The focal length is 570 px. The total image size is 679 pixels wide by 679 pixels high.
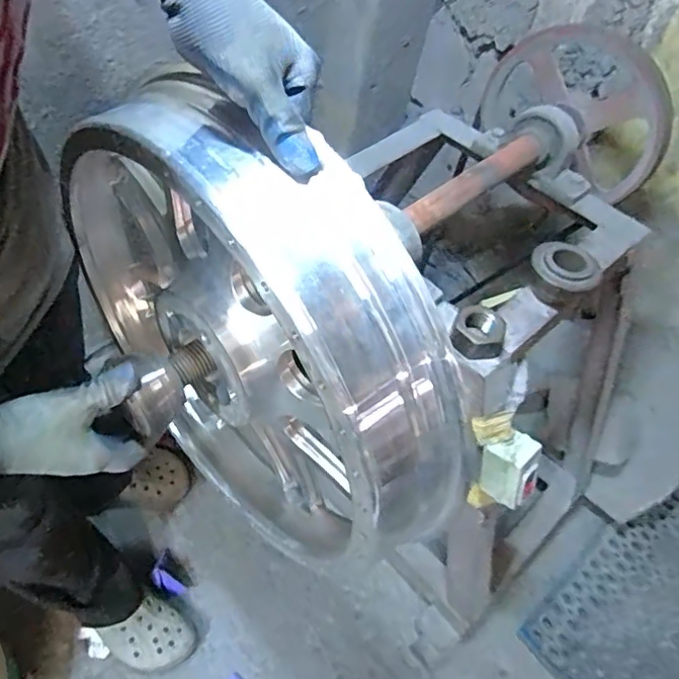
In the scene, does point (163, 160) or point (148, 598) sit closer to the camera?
point (163, 160)

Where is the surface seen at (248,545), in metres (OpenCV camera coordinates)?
(-0.179, 0.384, 1.077)

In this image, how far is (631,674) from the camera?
42.09 inches

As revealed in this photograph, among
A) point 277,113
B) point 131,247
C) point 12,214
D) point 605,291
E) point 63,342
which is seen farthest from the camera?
point 605,291

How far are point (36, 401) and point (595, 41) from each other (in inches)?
38.70

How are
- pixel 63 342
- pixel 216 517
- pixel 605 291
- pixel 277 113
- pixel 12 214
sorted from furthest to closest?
pixel 216 517 → pixel 605 291 → pixel 63 342 → pixel 12 214 → pixel 277 113

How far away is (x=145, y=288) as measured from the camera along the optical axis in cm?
74.7

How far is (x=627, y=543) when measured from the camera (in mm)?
1204

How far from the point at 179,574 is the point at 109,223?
670mm

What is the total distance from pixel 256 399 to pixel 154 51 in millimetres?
626

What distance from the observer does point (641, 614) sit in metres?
1.128

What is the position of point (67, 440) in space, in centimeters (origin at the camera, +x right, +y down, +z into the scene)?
(-22.9, 8.4, 45.3)

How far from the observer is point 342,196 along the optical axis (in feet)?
1.254

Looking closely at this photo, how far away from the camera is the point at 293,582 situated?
106.2 centimetres

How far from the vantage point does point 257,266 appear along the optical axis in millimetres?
360

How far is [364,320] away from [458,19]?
94.2cm

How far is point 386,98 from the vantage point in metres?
1.229

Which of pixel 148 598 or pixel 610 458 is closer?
pixel 148 598

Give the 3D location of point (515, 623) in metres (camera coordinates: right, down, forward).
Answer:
(0.304, 0.506, 1.106)

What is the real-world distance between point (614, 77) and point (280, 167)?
0.802m

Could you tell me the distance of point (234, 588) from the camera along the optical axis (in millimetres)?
1049

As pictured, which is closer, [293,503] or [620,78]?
[293,503]

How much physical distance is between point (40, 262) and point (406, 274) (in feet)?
1.272
